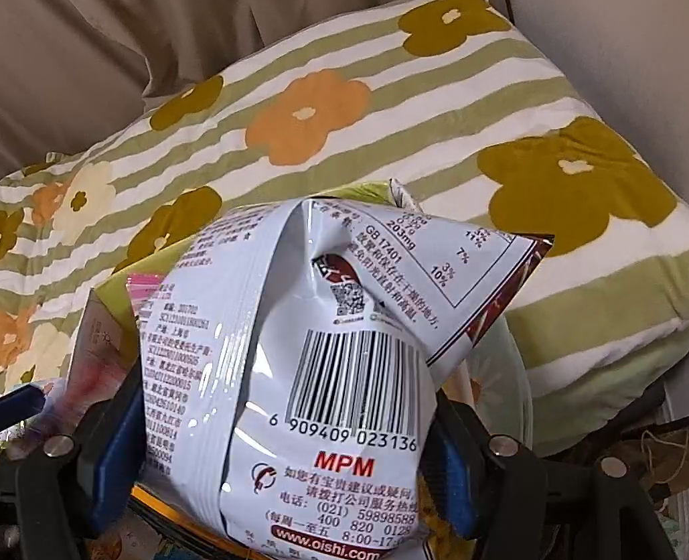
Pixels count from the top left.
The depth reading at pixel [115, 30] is 88.4 centimetres.
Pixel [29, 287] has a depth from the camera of 93.6 centimetres.
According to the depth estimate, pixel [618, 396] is 44.9 centimetres from the camera.
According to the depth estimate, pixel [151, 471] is 8.5 centimetres from the camera.
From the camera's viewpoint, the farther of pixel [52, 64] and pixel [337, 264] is pixel [52, 64].
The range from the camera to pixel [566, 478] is 7.4 centimetres.
